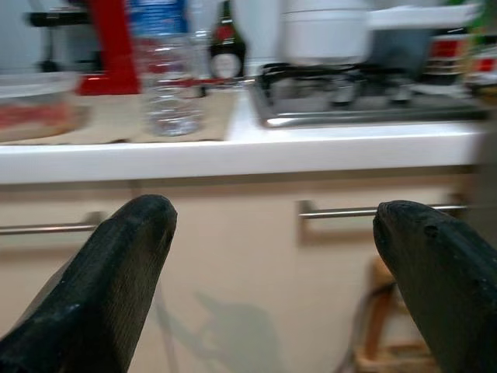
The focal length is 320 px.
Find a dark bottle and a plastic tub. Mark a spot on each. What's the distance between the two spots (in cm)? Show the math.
Dark bottle: at (228, 47), depth ≈ 69.9 cm
Plastic tub: at (35, 100), depth ≈ 33.3 cm
Gap in the image plane ≈ 28.3 cm
Depth gap = 69.9 - 33.3 = 36.6 cm
Distance = √(gap in the image plane² + depth gap²) = √(28.3² + 36.6²) = 46.3 cm
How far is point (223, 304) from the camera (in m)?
0.432
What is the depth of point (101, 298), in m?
0.058
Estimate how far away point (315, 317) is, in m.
0.445
